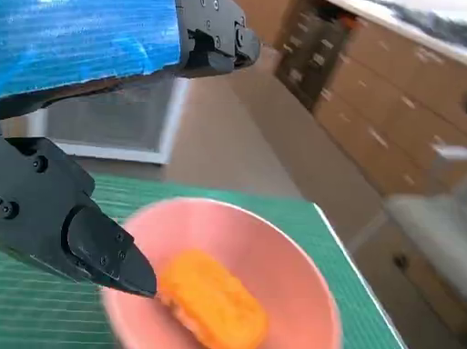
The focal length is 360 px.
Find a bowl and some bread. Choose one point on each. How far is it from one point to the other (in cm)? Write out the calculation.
Bowl: at (292, 268), depth ≈ 35.7 cm
Bread: at (212, 311), depth ≈ 30.2 cm
Offset in the image plane ≈ 8.7 cm
Depth offset = 35.7 - 30.2 = 5.5 cm
Total distance = √(offset in the image plane² + depth offset²) = √(8.7² + 5.5²) = 10.3 cm
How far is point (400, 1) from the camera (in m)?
2.69
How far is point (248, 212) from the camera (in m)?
0.40
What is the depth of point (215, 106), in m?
2.65
